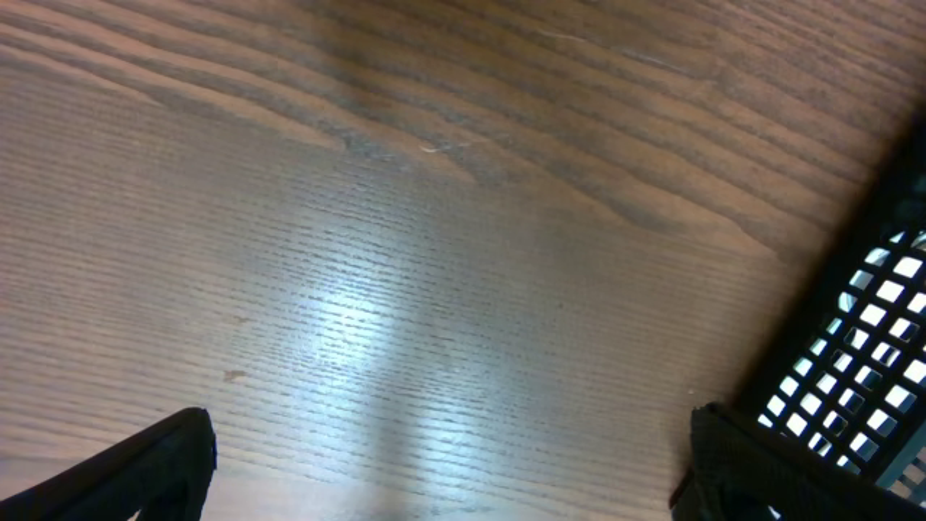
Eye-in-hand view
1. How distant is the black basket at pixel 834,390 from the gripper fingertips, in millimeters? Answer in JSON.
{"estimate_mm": 211}
